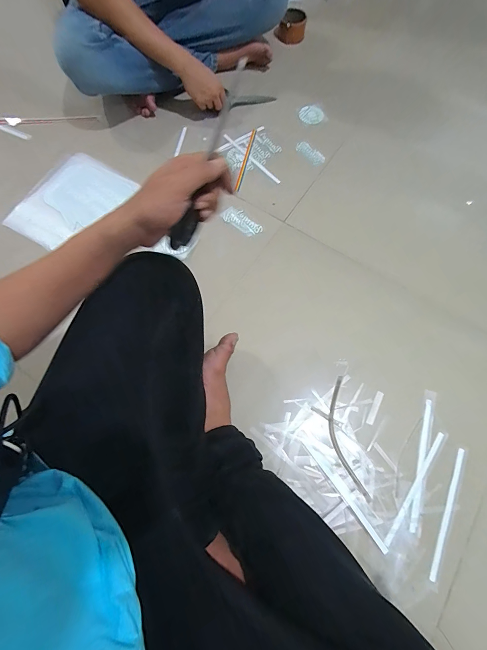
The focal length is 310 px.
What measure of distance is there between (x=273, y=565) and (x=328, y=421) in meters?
0.271

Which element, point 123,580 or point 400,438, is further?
point 400,438

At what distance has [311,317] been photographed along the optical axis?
0.662m

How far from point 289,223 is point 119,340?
49.0 centimetres

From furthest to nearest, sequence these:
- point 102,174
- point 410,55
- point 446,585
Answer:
point 410,55
point 102,174
point 446,585

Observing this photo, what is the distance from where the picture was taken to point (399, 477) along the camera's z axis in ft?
1.818

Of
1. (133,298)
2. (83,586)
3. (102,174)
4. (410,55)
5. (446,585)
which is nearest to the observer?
(83,586)

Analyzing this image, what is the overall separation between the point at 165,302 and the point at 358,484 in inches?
18.16

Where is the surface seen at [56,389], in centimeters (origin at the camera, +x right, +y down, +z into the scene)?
(-24.9, 8.6, 40.8)

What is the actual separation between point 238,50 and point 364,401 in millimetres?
996

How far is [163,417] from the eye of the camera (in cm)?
45.5

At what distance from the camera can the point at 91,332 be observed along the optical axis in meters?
0.430

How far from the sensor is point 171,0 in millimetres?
843

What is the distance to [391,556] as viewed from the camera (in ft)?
1.688

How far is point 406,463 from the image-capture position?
1.843ft

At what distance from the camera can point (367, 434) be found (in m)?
0.576

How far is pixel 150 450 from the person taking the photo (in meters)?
0.446

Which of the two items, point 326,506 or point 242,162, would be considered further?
point 242,162

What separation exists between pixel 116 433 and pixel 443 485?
1.843 ft

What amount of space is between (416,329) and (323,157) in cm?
50.2

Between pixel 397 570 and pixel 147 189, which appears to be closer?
pixel 147 189

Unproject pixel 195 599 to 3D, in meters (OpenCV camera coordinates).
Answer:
(-0.053, 0.306, 0.343)

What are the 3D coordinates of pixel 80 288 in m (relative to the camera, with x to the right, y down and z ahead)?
(-0.197, -0.044, 0.371)
